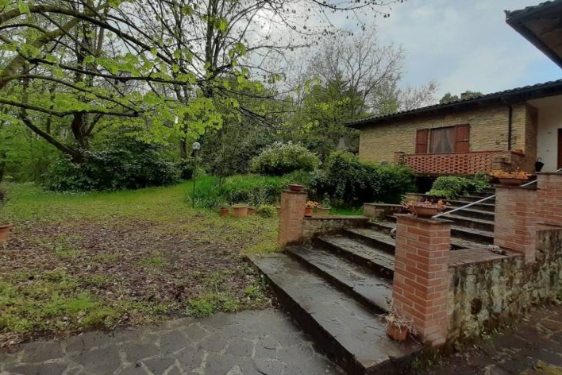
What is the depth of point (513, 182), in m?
3.63
